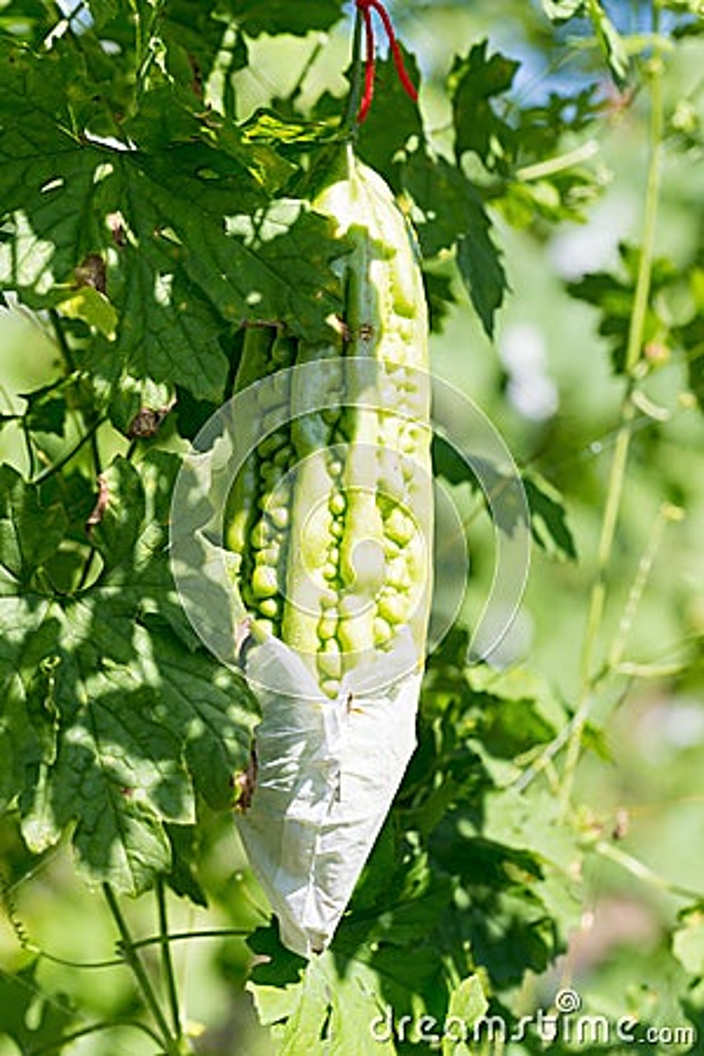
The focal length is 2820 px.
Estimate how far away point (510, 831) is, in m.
1.02
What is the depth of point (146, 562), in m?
0.81
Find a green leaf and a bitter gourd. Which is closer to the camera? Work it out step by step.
Green leaf: pixel (458, 228), depth: about 92.2 cm
Bitter gourd: pixel (332, 564), depth: about 80.5 cm
Comparison: 80.5 < 92.2
Answer: bitter gourd
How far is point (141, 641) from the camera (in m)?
0.80
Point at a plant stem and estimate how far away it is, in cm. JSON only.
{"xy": [625, 435], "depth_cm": 116.7}
